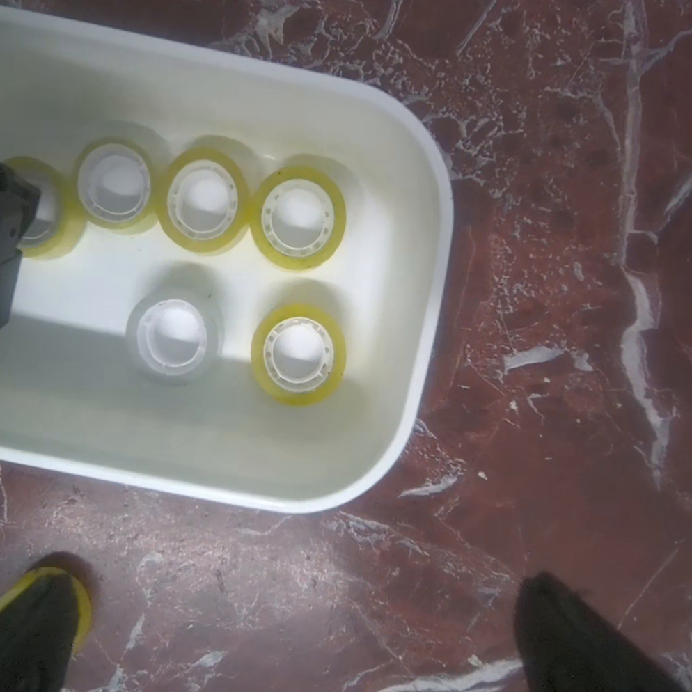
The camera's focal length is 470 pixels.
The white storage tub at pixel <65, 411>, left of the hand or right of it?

left

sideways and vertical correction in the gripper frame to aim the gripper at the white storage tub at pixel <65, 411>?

left 11.4 cm, then down 4.9 cm

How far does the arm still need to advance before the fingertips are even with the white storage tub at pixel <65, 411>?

12.8 cm

